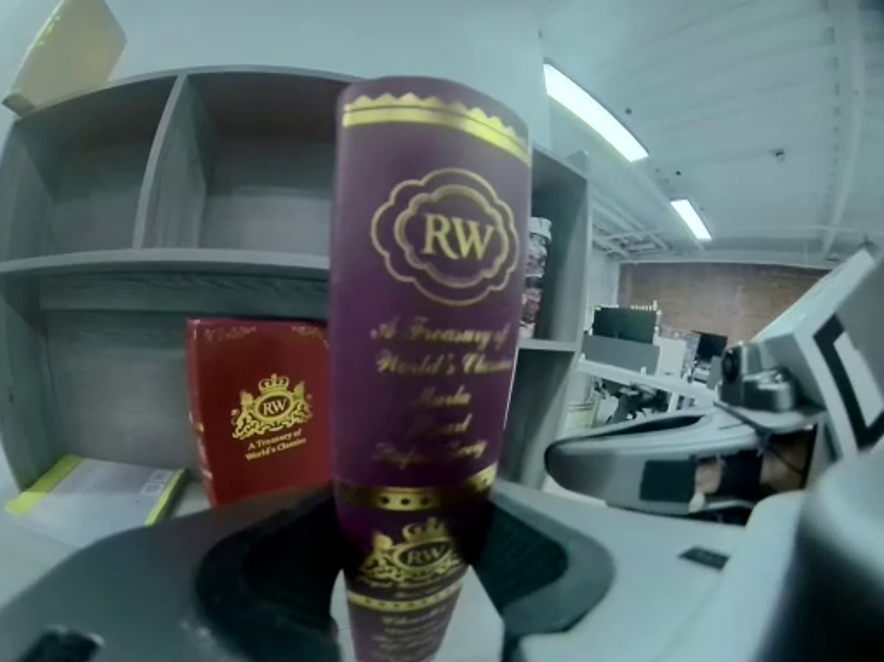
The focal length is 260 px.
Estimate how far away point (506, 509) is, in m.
0.065
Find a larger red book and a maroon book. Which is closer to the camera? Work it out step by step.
Larger red book: pixel (257, 374), depth ≈ 26.1 cm
Maroon book: pixel (431, 216), depth ≈ 4.8 cm
Compare the depths: 4.8 < 26.1
Answer: maroon book
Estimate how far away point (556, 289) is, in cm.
39.5
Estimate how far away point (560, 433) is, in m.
0.383
